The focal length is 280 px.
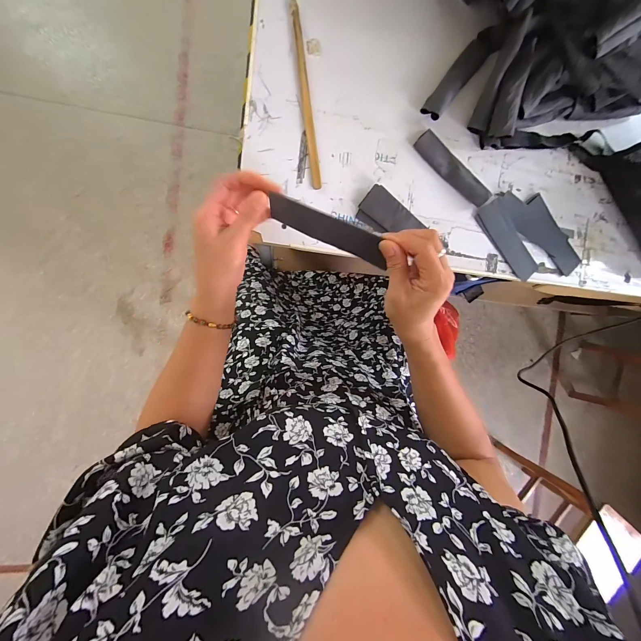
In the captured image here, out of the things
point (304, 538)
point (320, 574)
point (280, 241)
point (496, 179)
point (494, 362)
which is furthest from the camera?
point (494, 362)

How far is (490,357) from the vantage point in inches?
55.17

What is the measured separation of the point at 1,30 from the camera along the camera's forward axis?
103.4 centimetres

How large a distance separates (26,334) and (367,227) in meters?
1.42

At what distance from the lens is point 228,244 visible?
1.018 feet

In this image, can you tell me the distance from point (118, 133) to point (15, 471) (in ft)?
4.39

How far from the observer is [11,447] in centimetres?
109.2

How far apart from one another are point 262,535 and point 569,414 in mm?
2037

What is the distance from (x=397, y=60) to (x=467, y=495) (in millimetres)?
622

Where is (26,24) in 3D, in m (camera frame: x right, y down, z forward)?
(-1.095, -1.101, 1.053)

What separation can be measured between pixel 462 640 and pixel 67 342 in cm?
141.2

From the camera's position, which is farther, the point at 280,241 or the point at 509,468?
the point at 509,468

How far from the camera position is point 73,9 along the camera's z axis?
3.560 feet

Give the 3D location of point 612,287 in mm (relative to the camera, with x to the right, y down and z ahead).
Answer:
(557, -62, 541)

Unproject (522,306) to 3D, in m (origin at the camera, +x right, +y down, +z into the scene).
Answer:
(0.971, -0.065, 1.364)

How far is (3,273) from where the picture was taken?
109.1 cm

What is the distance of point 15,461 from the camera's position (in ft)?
3.58

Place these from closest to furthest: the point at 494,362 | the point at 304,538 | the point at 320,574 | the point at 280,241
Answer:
the point at 320,574 → the point at 304,538 → the point at 280,241 → the point at 494,362

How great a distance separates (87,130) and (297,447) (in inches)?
53.21

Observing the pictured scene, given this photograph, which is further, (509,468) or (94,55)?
(509,468)

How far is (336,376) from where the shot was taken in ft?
1.38

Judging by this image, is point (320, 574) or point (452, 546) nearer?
point (320, 574)

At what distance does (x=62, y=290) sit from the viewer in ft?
3.63
